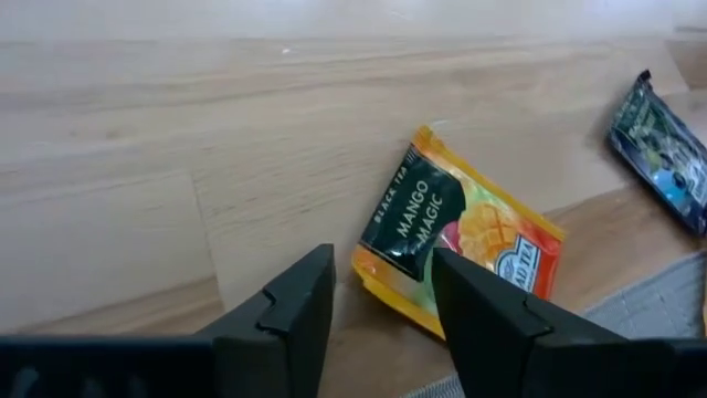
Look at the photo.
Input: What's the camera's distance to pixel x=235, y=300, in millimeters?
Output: 95 mm.
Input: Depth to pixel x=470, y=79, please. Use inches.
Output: Its depth is about 5.9 in.
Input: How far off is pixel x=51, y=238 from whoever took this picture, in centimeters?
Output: Close to 8.5 cm.
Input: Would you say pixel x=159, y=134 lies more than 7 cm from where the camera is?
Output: Yes.
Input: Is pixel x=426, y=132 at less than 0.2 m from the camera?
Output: Yes.
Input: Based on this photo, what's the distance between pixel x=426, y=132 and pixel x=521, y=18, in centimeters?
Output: approx 9.5 cm
